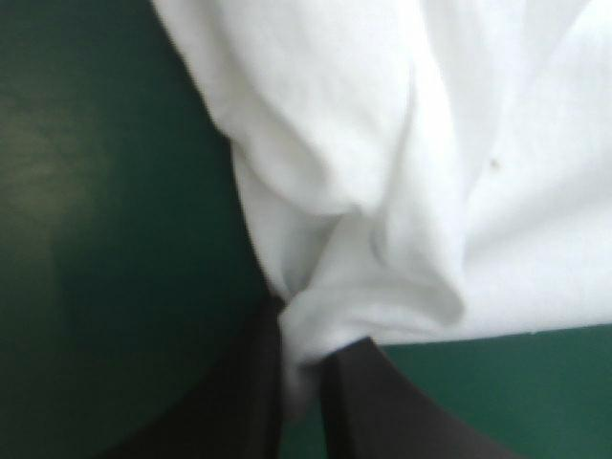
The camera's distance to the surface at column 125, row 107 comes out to 9.9 centimetres.
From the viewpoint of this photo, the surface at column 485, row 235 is 11.9 centimetres away.
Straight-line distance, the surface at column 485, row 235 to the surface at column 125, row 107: 9.0 centimetres.
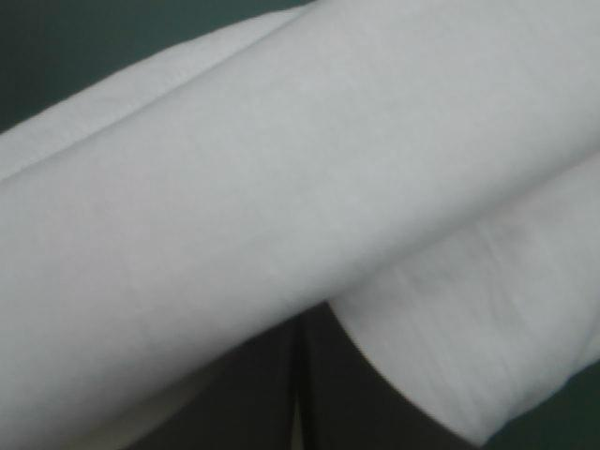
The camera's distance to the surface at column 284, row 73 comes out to 9.5 centimetres.
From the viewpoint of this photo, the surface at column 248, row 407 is 6.8 centimetres away.
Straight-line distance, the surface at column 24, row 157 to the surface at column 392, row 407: 10.6 centimetres.
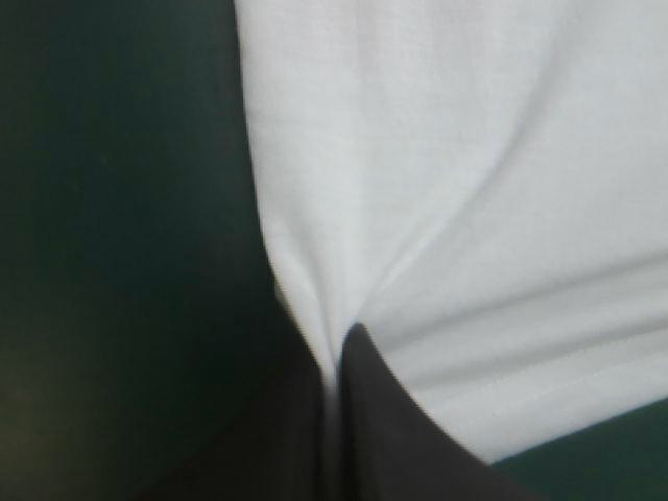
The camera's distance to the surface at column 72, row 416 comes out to 16.2 centimetres.
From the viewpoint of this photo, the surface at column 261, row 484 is 6.0 centimetres away.
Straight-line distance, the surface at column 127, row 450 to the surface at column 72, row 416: 2.0 centimetres.
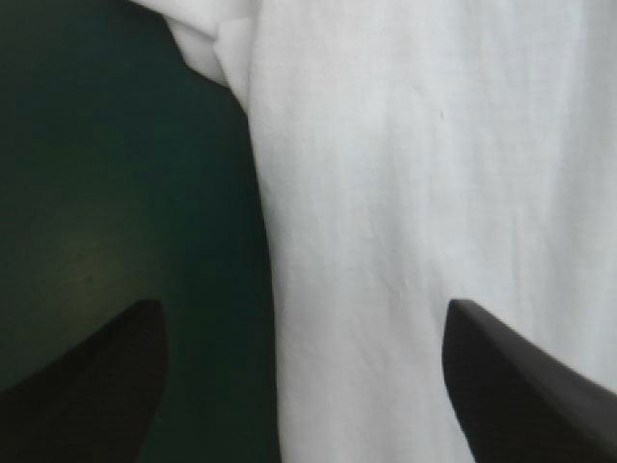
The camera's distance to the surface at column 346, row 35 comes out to 15.7 centimetres.
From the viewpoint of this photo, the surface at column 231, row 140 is 16.8 centimetres away.
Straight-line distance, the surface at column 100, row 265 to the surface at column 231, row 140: 6.6 centimetres.
